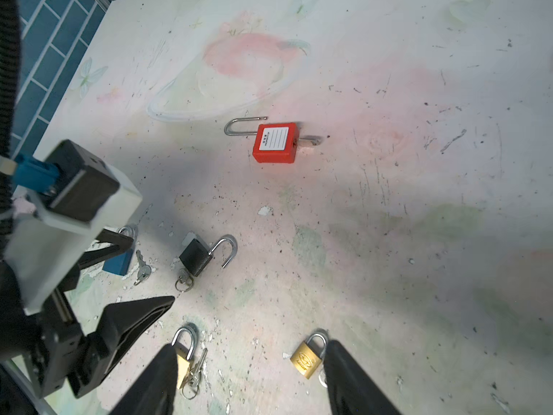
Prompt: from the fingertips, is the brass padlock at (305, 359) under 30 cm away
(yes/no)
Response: yes

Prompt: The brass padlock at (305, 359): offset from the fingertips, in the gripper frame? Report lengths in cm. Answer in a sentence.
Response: In the end effector's own frame, reaching the brass padlock at (305, 359) takes a move of 5.2 cm right, 11.2 cm down and 7.5 cm forward.

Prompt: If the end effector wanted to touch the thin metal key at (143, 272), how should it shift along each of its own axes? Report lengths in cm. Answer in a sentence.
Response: In the end effector's own frame, reaching the thin metal key at (143, 272) takes a move of 13.1 cm left, 11.8 cm down and 19.0 cm forward.

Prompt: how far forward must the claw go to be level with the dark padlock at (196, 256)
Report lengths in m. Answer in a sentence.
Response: Along where the gripper points, the separation between its tips and the dark padlock at (196, 256) is 0.170 m.

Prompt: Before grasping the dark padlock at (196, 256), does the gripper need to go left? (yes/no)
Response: yes

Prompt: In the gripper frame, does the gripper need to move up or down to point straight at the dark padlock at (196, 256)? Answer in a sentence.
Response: To aim directly at the dark padlock at (196, 256), the end effector must shift, in its own frame, down.

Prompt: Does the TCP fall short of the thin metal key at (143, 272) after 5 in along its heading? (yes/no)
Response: yes

